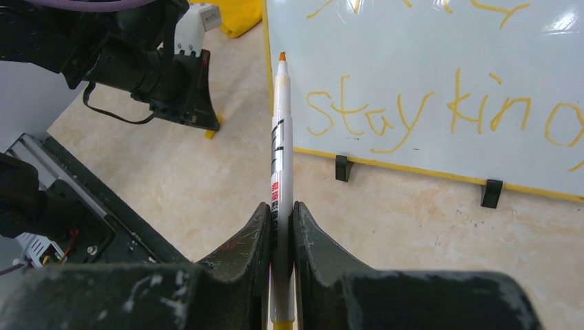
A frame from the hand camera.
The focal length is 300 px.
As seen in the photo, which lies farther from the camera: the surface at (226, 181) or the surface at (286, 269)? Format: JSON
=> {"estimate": "surface at (226, 181)"}
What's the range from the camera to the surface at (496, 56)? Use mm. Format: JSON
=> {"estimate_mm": 244}
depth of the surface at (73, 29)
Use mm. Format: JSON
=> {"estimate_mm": 254}
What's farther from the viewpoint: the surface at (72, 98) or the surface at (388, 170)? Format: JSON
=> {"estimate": "surface at (72, 98)"}
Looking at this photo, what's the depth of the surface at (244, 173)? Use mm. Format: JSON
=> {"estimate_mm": 425}
